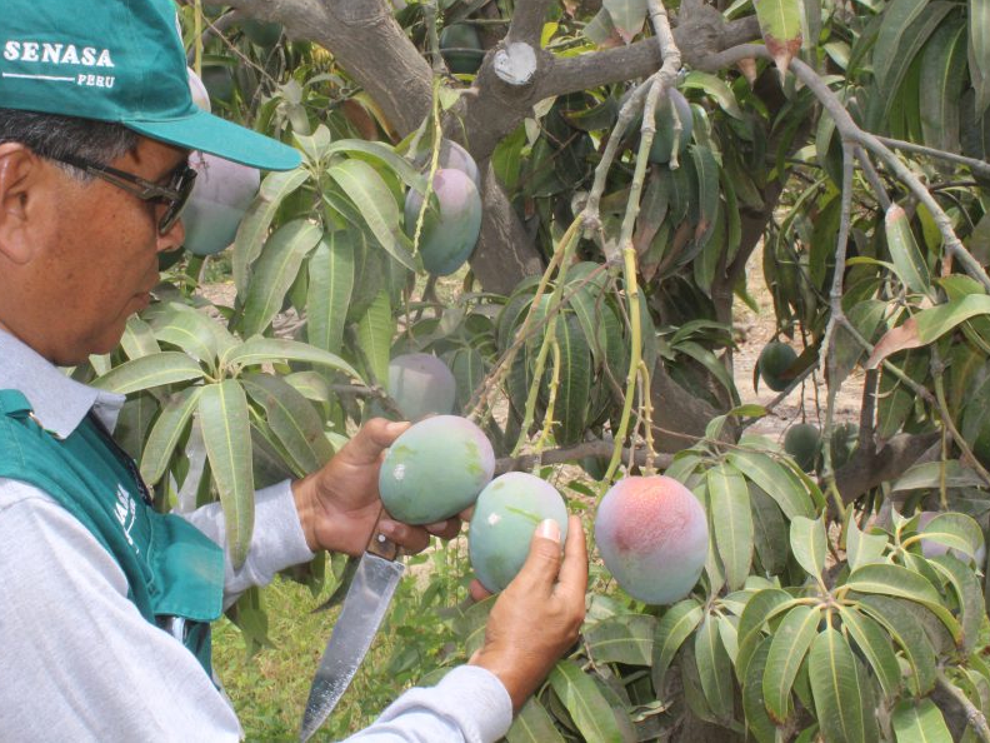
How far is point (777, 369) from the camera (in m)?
2.430
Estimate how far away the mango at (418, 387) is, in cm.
147.6
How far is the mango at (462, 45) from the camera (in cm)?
207.6
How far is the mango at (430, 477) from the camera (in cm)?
110.5
